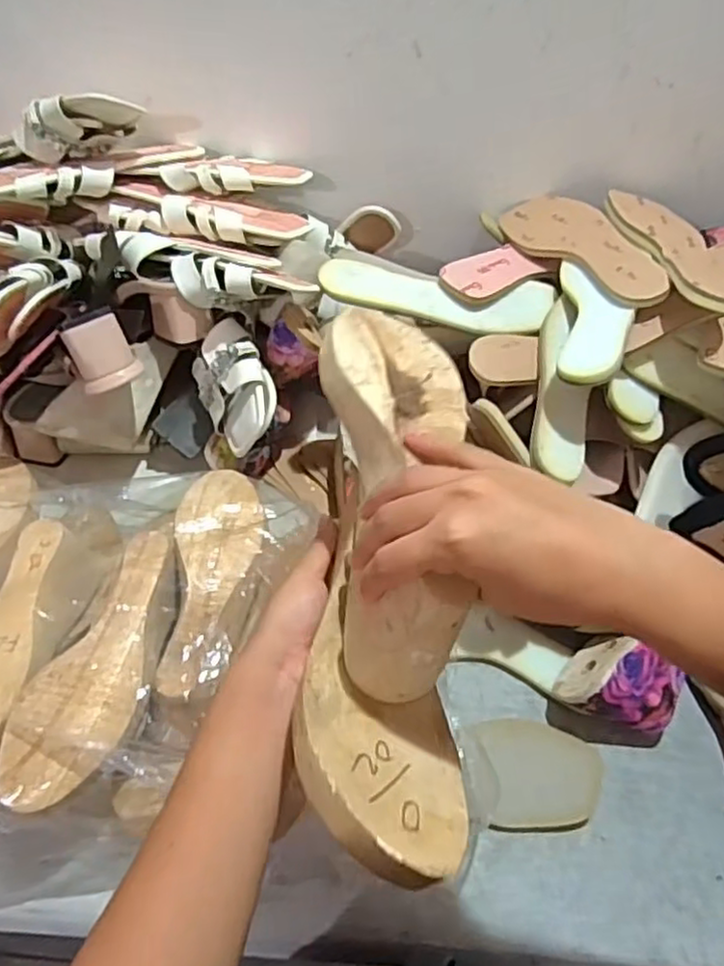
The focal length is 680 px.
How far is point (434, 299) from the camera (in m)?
0.650
